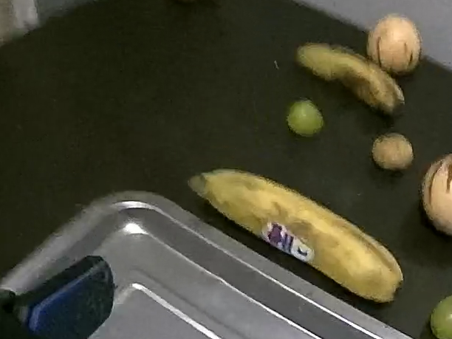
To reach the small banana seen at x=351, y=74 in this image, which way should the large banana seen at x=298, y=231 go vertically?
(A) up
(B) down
(A)
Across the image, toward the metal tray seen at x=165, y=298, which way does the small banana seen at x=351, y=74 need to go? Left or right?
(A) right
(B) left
(B)
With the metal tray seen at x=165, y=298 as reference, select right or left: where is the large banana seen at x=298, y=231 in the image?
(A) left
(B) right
(B)
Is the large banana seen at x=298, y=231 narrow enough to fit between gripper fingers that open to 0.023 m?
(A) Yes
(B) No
(B)
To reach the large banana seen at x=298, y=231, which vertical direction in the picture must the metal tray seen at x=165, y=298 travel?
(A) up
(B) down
(A)
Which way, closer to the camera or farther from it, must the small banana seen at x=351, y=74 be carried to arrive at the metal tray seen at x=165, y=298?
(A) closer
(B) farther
(A)
